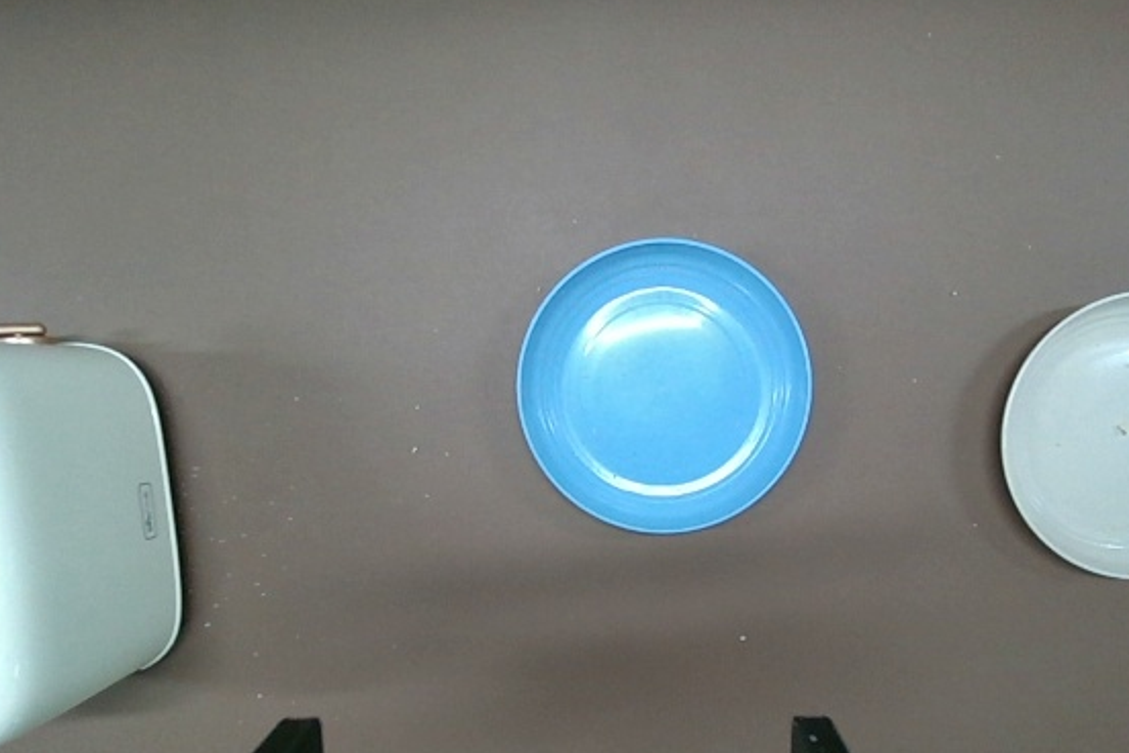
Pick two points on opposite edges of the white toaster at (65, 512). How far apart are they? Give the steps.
Physical size: about 22.2 cm
Opposite edges: (65, 342), (65, 711)
Apparent size = 711 - 342 = 369 px
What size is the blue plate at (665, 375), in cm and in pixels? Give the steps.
Physical size: about 19.8 cm
Opposite edges: (664, 240), (664, 533)
Apparent size = 533 - 240 = 293 px
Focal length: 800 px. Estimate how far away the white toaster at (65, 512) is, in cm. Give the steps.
Distance = focal length * physical size / apparent size = 800 * 22.2 / 369 = 48.1 cm
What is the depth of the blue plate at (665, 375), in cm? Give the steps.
Distance = focal length * physical size / apparent size = 800 * 19.8 / 293 = 54.1 cm
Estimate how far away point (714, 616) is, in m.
0.568
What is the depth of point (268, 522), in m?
0.565
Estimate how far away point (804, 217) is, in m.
0.549
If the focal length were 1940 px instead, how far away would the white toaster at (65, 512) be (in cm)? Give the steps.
Distance = focal length * physical size / apparent size = 1940 * 22.2 / 369 = 116.7 cm
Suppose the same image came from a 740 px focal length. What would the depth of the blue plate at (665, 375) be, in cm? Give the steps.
Distance = focal length * physical size / apparent size = 740 * 19.8 / 293 = 50.0 cm
